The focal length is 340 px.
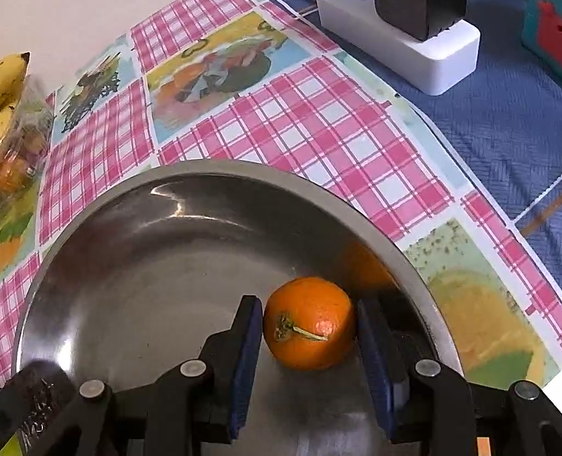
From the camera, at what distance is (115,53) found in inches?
11.77

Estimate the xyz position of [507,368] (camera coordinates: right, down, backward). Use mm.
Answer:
(91, 59, -106)

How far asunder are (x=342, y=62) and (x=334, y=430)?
19.4 centimetres

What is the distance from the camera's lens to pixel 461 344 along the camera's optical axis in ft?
0.39

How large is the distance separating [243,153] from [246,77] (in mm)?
63

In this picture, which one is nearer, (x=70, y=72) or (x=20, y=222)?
(x=20, y=222)

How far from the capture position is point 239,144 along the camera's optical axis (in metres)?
0.18

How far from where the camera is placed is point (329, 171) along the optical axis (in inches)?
6.28

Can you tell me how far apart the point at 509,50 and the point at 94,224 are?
27.6 centimetres

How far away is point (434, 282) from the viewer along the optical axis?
131mm

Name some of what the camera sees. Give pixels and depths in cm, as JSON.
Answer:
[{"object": "tangerine", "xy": [309, 323], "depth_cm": 10.6}]

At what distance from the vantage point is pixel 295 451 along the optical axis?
0.400ft

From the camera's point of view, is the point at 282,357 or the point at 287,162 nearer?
the point at 282,357

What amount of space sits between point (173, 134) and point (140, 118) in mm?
49

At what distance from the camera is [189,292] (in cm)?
16.3

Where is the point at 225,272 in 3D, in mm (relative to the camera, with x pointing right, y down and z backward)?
(-27, 21, -160)

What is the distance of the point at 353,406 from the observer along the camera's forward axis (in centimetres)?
12.1

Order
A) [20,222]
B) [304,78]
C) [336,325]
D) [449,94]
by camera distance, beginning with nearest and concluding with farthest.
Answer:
1. [336,325]
2. [449,94]
3. [304,78]
4. [20,222]
